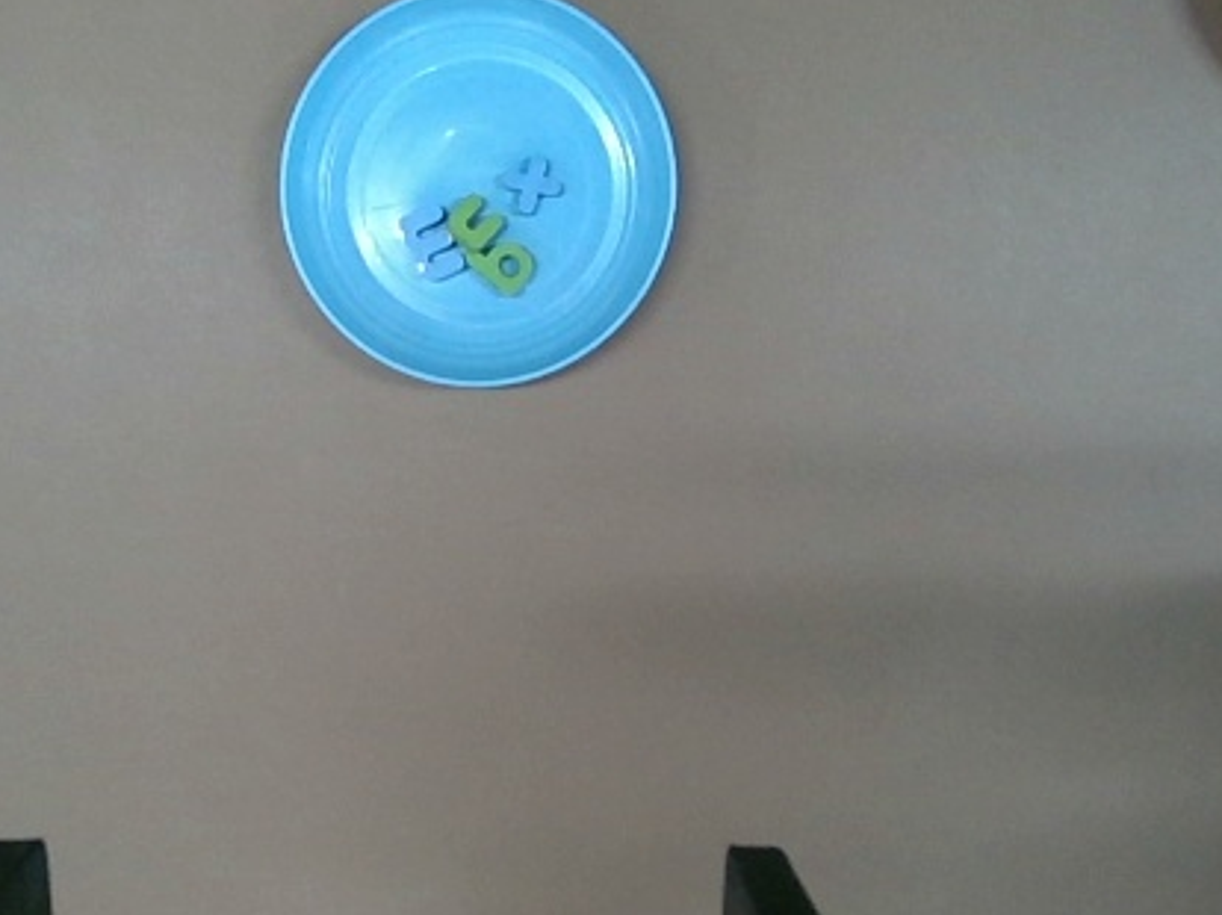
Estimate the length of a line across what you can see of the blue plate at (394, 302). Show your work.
True size ≈ 20.1 cm
Edge pixels: (278, 185), (677, 185)
Apparent size = 677 - 278 = 399 px
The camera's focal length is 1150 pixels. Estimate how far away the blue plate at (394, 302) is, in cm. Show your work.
Distance = focal length × true size / apparent size = 1150 × 20.1 / 399 = 57.9 cm
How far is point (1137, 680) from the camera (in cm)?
62.1
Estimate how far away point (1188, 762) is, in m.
0.626
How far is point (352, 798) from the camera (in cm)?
63.8
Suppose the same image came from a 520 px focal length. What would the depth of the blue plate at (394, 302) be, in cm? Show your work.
Distance = focal length × true size / apparent size = 520 × 20.1 / 399 = 26.2 cm
